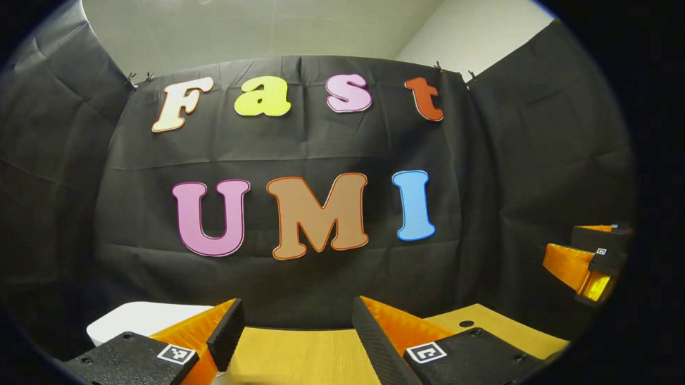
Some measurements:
Guess how far the spot at pixel (381, 261) is from the lens. Reply in plain English. Approximately 71.4 centimeters.
What's the camera depth reading for the spot at pixel (417, 80)? Reply in plain English. The camera is 83.1 centimeters from the spot at pixel (417, 80).
depth from camera for the spot at pixel (324, 165)
Reply in plain English. 71.8 centimeters or so.
